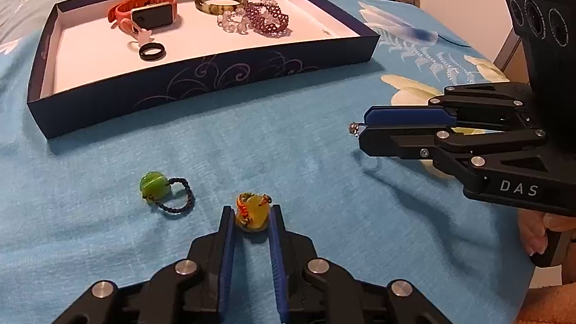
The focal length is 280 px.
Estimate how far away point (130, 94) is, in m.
0.16
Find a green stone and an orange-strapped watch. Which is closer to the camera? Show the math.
Green stone: pixel (153, 186), depth ~ 12.6 cm
Orange-strapped watch: pixel (146, 11), depth ~ 22.3 cm
Compare the depths: 12.6 < 22.3
Closer: green stone
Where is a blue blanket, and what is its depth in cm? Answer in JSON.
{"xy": [72, 232], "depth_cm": 11.1}
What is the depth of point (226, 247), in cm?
9.3
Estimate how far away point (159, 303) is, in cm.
6.2
